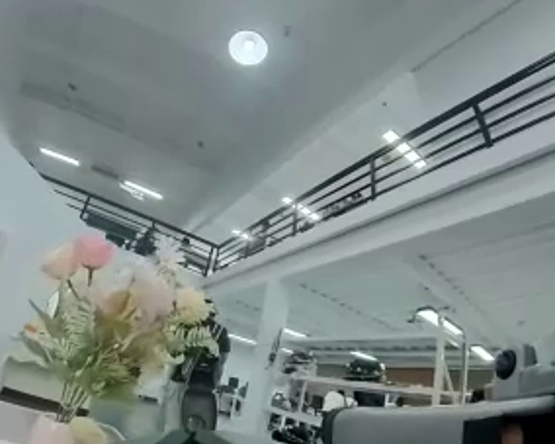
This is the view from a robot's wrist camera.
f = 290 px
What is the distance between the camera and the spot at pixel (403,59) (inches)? 164.7
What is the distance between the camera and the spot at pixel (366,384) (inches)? 88.3
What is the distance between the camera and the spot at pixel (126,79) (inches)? 199.3
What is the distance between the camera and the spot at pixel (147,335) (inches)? 8.4
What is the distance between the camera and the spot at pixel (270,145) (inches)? 244.6
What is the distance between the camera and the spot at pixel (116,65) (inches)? 188.8
